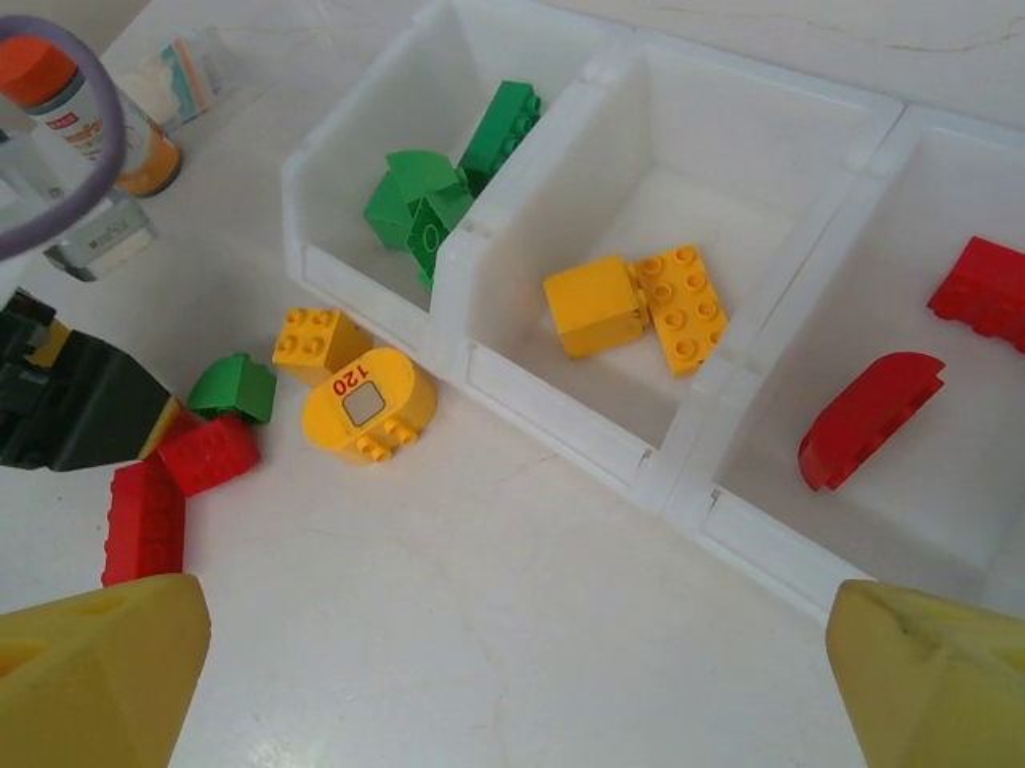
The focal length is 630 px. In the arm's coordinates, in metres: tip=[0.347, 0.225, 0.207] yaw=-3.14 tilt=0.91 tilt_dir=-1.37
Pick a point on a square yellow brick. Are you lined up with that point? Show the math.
Square yellow brick: pixel (322, 340)
Where the gripper would land, going straight down: (626, 642)
Gap right in the image ≈ -0.140 m
Gap up in the image ≈ 0.140 m
Image right, in the arm's axes = (cos(yaw), sin(yaw)) = (cos(-3.14), sin(-3.14)) = (-1.000, -0.002)
Image up, in the arm's axes = (-sin(yaw), cos(yaw)) = (0.002, -1.000)
Move = gap right × image right + gap up × image up = -0.140 × (-1.000, -0.002) + 0.140 × (0.002, -1.000) = (0.140, -0.140) m
New position = tip + move = (0.347, 0.225) + (0.140, -0.140) = (0.487, 0.085) m
Distance to move = √(0.140² + (-0.140)²) = 0.198 m
Lined up (within 0.02 m)? 0.198 ≥ 0.02, so no
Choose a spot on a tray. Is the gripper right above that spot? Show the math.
Tray: pixel (553, 420)
Where the gripper would land, going straight down: (626, 642)
Gap right in the image ≈ -0.023 m
Gap up in the image ≈ 0.087 m
Image right, in the arm's axes = (cos(yaw), sin(yaw)) = (cos(-3.14), sin(-3.14)) = (-1.000, -0.002)
Image up, in the arm's axes = (-sin(yaw), cos(yaw)) = (0.002, -1.000)
Move = gap right × image right + gap up × image up = -0.023 × (-1.000, -0.002) + 0.087 × (0.002, -1.000) = (0.023, -0.087) m
New position = tip + move = (0.347, 0.225) + (0.023, -0.087) = (0.370, 0.138) m
Distance to move = √(0.023² + (-0.087)²) = 0.090 m
Lined up (within 0.02 m)? 0.090 ≥ 0.02, so no
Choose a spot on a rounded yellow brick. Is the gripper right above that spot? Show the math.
Rounded yellow brick: pixel (369, 408)
Where the gripper would land, going straight down: (626, 642)
Gap right in the image ≈ -0.114 m
Gap up in the image ≈ 0.103 m
Image right, in the arm's axes = (cos(yaw), sin(yaw)) = (cos(-3.14), sin(-3.14)) = (-1.000, -0.002)
Image up, in the arm's axes = (-sin(yaw), cos(yaw)) = (0.002, -1.000)
Move = gap right × image right + gap up × image up = -0.114 × (-1.000, -0.002) + 0.103 × (0.002, -1.000) = (0.114, -0.103) m
New position = tip + move = (0.347, 0.225) + (0.114, -0.103) = (0.461, 0.122) m
Distance to move = √(0.114² + (-0.103)²) = 0.154 m
Lined up (within 0.02 m)? 0.154 ≥ 0.02, so no
